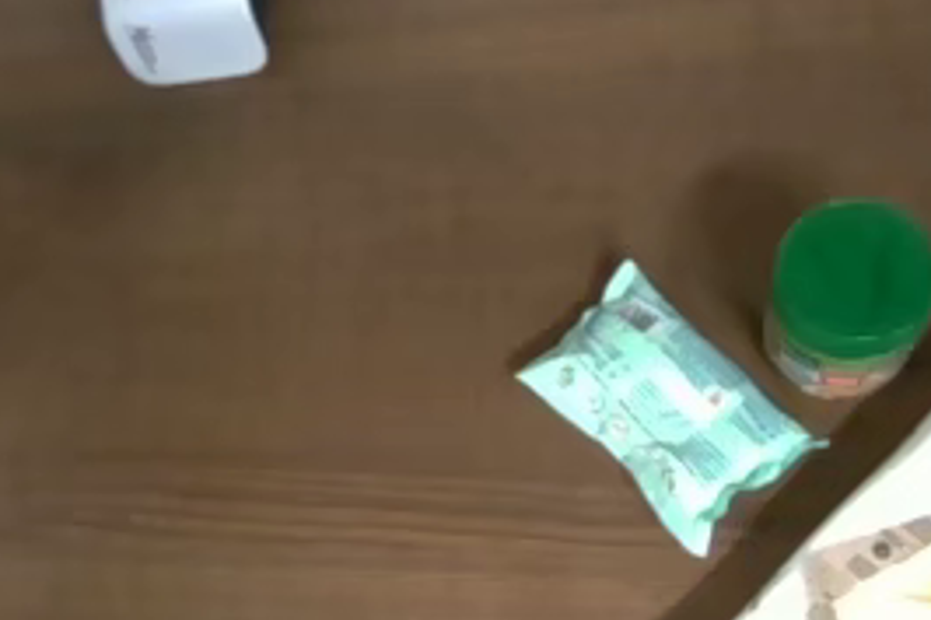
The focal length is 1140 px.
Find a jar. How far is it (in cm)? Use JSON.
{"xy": [855, 260], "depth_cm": 47.5}
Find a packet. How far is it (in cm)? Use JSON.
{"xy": [631, 380], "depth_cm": 52.6}
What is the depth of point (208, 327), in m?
0.632
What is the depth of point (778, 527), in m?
0.523
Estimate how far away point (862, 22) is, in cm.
61.5
